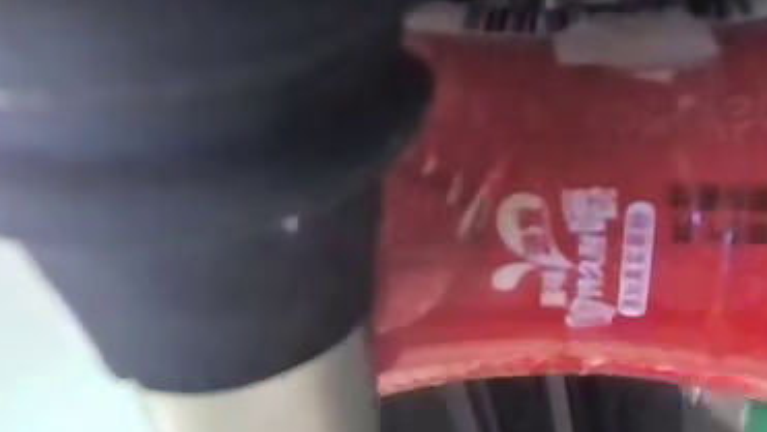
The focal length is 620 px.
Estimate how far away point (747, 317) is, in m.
0.10
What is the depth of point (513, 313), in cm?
10.0
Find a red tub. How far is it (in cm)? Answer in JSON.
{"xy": [643, 211], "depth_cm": 9.9}
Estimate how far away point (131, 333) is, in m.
0.07
